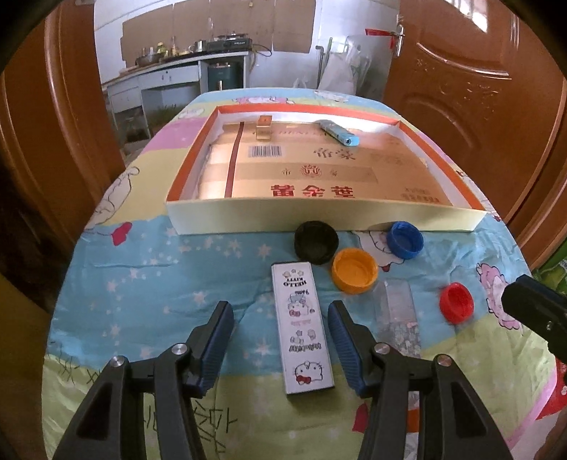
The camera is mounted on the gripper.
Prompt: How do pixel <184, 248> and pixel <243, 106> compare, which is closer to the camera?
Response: Pixel <184, 248> is nearer the lens.

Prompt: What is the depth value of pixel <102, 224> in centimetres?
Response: The depth is 15.8 centimetres.

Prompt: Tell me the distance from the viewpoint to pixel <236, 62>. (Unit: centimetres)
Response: The camera is 127.8 centimetres from pixel <236, 62>.

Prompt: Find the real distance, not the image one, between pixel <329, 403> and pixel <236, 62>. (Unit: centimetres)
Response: Best guess: 183.9 centimetres.

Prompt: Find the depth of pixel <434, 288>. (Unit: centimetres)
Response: Its depth is about 13.6 centimetres.

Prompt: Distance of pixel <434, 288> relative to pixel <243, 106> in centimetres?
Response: Roughly 32.5 centimetres in a straight line.

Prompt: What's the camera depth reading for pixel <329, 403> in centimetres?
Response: Close to 8.9 centimetres.

